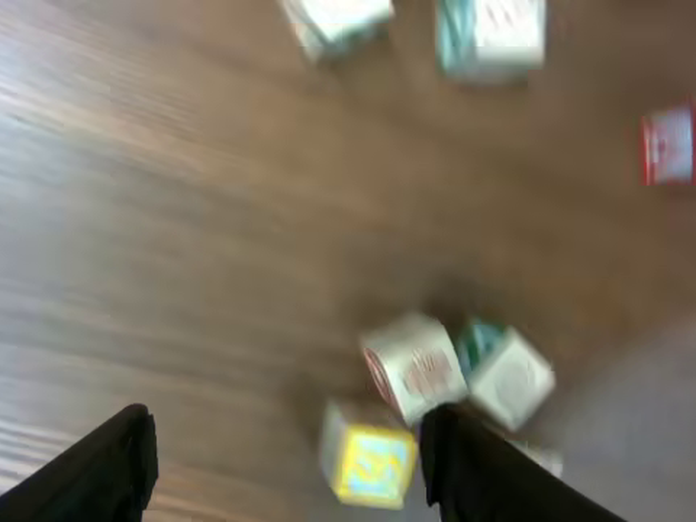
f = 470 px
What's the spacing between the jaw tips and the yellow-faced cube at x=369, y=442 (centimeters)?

10.1 centimeters

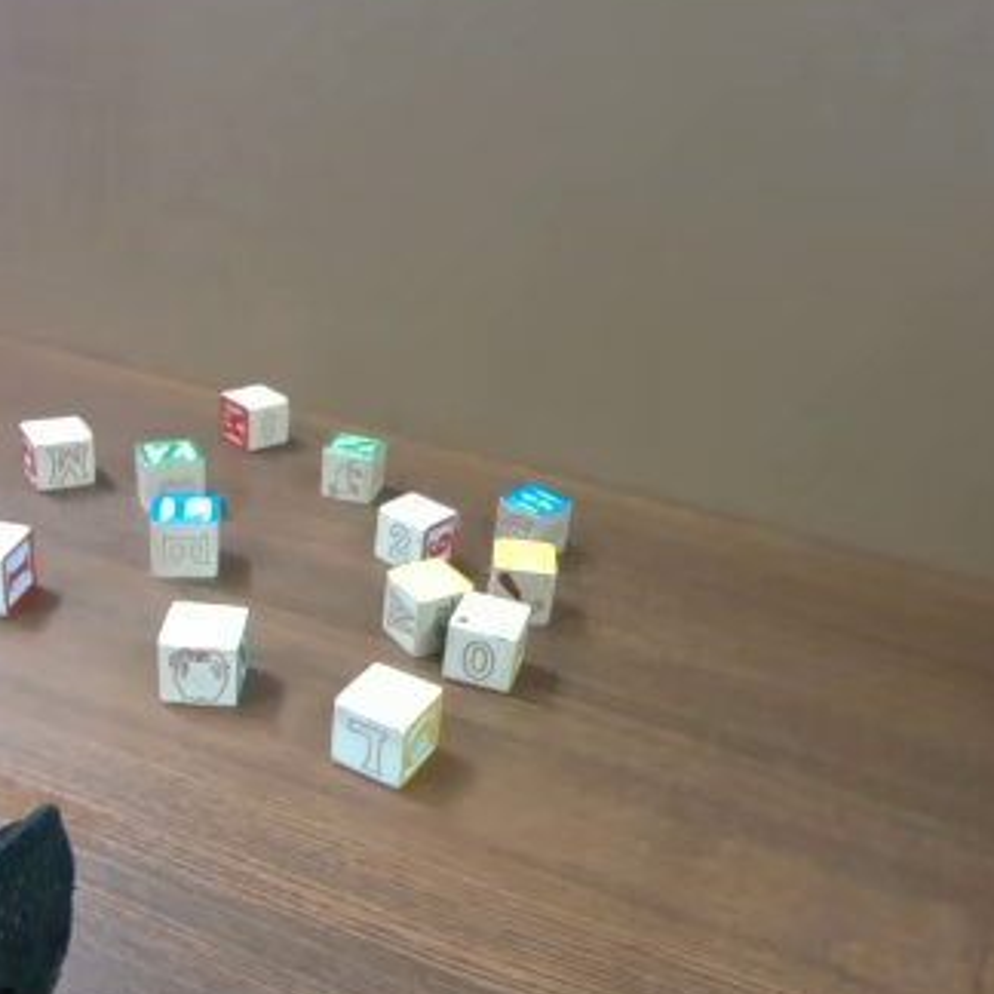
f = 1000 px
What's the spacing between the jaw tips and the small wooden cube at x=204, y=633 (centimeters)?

32.2 centimeters

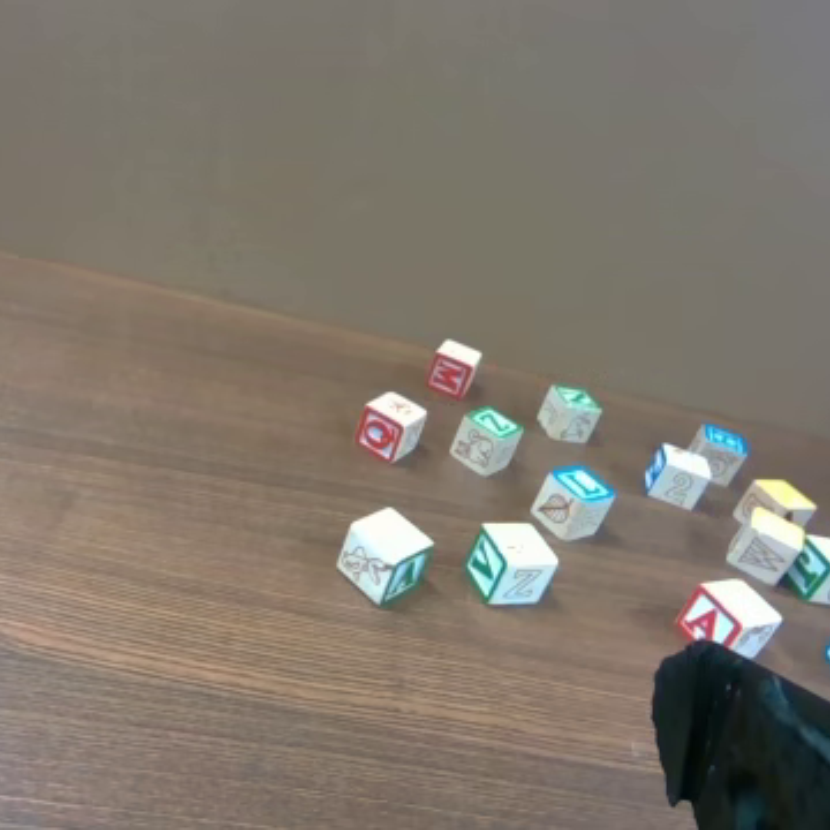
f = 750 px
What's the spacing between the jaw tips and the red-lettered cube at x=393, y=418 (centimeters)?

36.2 centimeters

